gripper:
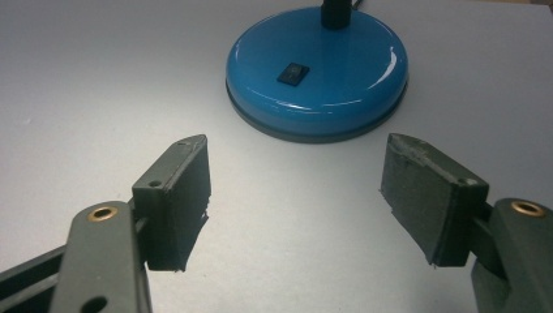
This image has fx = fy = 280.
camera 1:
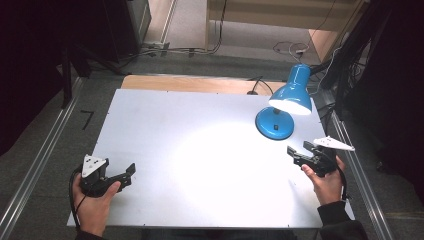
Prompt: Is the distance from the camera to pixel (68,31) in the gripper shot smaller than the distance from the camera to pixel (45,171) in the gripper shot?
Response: no

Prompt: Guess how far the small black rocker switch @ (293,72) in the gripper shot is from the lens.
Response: 199 mm

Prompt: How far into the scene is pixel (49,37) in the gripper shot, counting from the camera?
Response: 310 mm

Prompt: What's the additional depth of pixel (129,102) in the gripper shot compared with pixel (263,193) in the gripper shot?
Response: 61 mm

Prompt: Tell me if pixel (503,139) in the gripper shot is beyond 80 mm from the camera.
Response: yes

